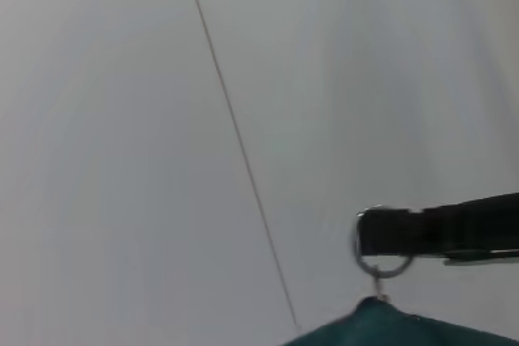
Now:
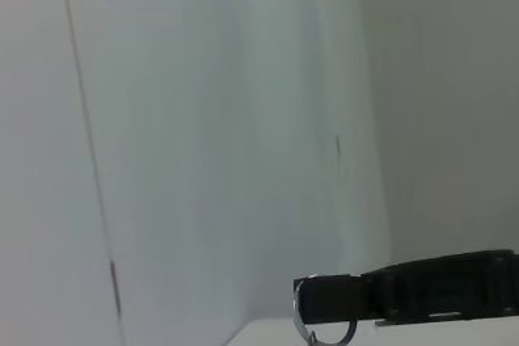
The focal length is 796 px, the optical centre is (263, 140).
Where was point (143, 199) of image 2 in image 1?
[333, 292]
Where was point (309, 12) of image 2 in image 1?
[506, 107]
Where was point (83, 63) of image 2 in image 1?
[258, 179]
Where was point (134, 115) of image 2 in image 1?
[314, 219]
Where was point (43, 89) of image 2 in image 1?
[223, 203]
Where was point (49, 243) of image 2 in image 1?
[242, 330]
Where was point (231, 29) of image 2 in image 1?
[411, 134]
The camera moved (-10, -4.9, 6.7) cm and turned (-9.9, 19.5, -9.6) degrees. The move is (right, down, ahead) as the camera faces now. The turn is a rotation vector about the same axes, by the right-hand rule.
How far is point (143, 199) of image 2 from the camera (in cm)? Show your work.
In image 1: (333, 292)
Lens distortion: small
With the camera's turn undone = (333, 292) rotated by (9.9, -19.5, 9.6) degrees = (44, 141)
Disparity in x = 44 − 143 = -99 px
Pixels from centre = 44 − 263 = -219 px
Depth = (focal length × move right − pixels from centre × move ahead) / disparity = (796 × (-10) − (-219) × 6.7) / (-99) = (-7960 − (-1467.3)) / (-99) = -6492.7 / (-99) = 65.6 cm
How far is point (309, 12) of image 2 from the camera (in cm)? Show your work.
In image 1: (506, 107)
Lens distortion: small
With the camera's turn undone = (506, 107) rotated by (9.9, -19.5, 9.6) degrees = (244, -11)
Disparity in x = 244 − 309 = -65 px
Pixels from centre = 244 − 263 = -19 px
Depth = (focal length × move right − pixels from centre × move ahead) / disparity = (796 × (-10) − (-19) × 6.7) / (-65) = (-7960 − (-127.3)) / (-65) = -7832.7 / (-65) = 120.5 cm
